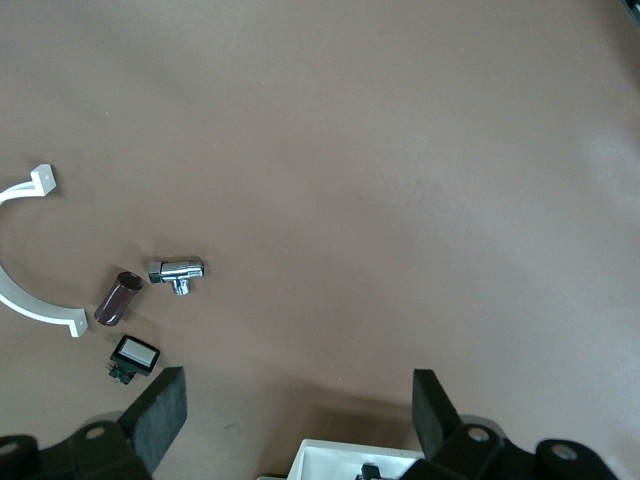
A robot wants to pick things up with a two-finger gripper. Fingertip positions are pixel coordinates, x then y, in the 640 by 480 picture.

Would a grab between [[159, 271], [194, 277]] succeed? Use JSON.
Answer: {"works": false, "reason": "finger_hits_object"}

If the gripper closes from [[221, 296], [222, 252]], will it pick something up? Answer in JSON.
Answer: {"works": false, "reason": "misses"}

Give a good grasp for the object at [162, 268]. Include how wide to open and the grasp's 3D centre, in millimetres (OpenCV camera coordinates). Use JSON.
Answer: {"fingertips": [[175, 253], [182, 298]], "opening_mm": 59, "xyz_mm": [-168, 38, 450]}

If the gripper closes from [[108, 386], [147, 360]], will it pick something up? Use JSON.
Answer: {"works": false, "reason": "finger_hits_object"}

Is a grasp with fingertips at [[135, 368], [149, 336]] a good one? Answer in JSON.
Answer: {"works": true}

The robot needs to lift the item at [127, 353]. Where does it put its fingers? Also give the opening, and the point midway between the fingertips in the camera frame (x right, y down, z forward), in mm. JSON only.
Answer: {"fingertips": [[101, 343], [171, 364]], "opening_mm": 88, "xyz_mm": [-234, 138, 486]}

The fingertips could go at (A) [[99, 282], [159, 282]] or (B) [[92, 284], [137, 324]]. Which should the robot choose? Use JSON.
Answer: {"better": "B", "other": "blocked"}

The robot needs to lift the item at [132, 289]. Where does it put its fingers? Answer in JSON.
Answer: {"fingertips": [[101, 286], [139, 306]]}

